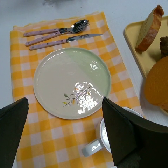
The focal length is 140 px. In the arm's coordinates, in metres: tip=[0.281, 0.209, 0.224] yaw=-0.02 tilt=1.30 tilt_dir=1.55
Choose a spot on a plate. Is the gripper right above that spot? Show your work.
Plate: at (72, 82)
Where the gripper would land: (69, 125)
Gap right in the picture ≈ 0.009 m
Gap up in the picture ≈ 0.113 m
Picture right, in the arm's axes = (cos(yaw), sin(yaw)) = (cos(-0.02), sin(-0.02)) = (1.000, -0.020)
Picture up, in the arm's axes = (-sin(yaw), cos(yaw)) = (0.020, 1.000)
Move = gap right × picture right + gap up × picture up = 0.009 × (1.000, -0.020) + 0.113 × (0.020, 1.000) = (0.011, 0.113) m
Target = tip + move = (0.281, 0.209) + (0.011, 0.113) = (0.292, 0.322) m
Length of the move = √(0.011² + 0.113²) = 0.114 m
Lined up (within 0.02 m)? 0.114 ≥ 0.02, so no
